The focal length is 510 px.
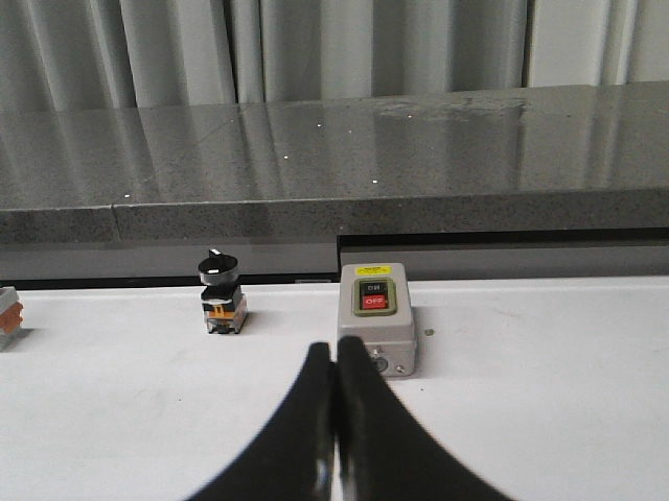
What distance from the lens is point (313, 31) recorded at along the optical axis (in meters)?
1.067

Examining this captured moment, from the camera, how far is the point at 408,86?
1.118m

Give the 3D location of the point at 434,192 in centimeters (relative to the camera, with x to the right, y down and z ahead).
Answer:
(9.9, -4.4, 49.4)

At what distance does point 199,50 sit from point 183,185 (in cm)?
59.2

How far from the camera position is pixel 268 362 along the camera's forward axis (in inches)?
16.64

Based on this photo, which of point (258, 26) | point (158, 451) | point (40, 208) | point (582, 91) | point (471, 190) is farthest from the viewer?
point (258, 26)

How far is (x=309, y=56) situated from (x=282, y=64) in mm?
64

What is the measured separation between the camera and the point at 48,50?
42.70 inches

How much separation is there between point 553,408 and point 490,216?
0.620 ft

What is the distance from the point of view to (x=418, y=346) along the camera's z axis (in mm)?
429

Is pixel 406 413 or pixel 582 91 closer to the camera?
pixel 406 413

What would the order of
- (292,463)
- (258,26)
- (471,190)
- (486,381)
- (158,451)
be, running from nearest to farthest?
(292,463) → (158,451) → (486,381) → (471,190) → (258,26)

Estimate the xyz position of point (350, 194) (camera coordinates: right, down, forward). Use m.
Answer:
(0.019, -0.043, 0.503)

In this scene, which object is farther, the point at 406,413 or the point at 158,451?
the point at 158,451

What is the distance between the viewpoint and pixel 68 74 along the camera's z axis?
44.15 inches

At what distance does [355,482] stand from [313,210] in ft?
1.428

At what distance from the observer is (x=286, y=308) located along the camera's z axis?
0.498 m

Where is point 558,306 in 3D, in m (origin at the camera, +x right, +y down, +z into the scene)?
(0.207, 0.062, 0.472)

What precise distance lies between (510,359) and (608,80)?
0.843 meters

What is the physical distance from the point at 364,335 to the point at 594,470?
0.164 metres

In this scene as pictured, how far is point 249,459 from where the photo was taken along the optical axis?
6.9 centimetres

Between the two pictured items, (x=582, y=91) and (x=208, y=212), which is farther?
(x=582, y=91)

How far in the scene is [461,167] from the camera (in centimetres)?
56.6
